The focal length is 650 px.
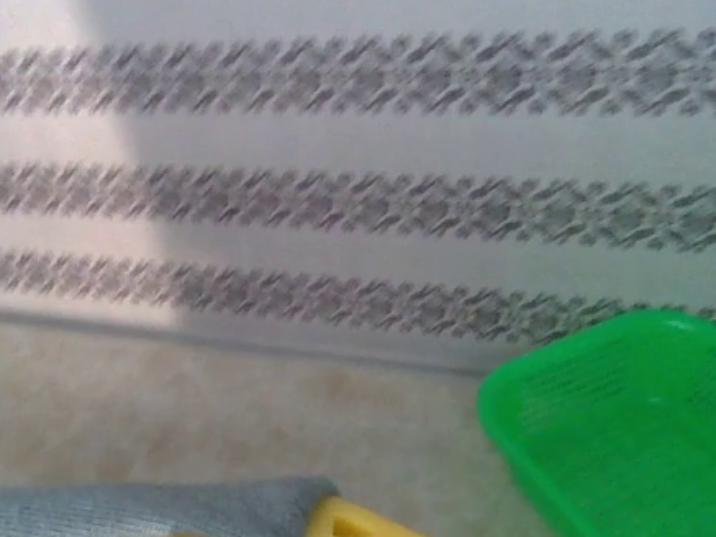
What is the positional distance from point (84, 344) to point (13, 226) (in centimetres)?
18.0

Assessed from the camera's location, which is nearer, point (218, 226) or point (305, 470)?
point (305, 470)

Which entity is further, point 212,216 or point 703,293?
point 212,216

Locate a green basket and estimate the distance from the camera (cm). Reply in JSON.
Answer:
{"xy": [670, 460], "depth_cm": 63.3}

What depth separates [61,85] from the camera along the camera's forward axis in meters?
0.668

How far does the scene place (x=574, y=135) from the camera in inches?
23.23

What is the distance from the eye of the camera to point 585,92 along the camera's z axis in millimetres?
567

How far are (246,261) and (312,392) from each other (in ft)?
0.560

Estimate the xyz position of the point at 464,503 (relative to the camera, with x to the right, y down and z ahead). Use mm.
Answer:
(100, 222, 613)

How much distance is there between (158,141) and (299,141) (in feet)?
0.526

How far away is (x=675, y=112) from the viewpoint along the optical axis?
561 millimetres

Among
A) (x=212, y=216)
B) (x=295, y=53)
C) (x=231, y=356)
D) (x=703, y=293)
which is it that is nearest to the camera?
(x=295, y=53)

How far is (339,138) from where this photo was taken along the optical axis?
2.096 ft

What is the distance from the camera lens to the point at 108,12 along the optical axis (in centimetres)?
61.0

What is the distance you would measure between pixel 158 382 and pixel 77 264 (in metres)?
0.199

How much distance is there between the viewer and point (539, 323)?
28.10 inches

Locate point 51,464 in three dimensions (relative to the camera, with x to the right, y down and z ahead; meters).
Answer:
(-0.334, 0.214, 0.667)

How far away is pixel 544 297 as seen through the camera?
0.693 meters
